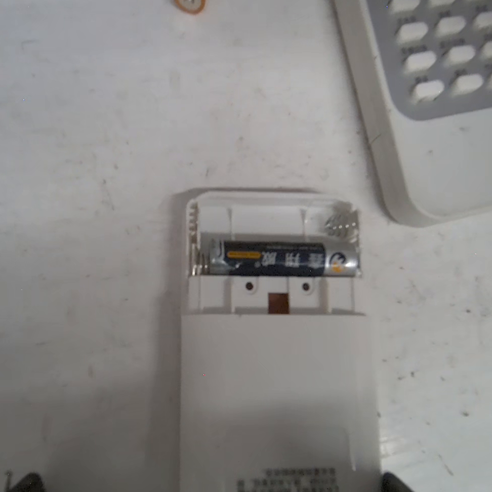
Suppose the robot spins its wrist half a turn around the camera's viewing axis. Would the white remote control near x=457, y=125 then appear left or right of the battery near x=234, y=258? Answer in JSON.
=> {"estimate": "left"}
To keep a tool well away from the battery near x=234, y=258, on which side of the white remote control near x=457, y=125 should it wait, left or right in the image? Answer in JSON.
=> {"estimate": "right"}
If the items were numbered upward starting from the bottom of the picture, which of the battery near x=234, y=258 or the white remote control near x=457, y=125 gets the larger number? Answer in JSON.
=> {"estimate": "the white remote control"}
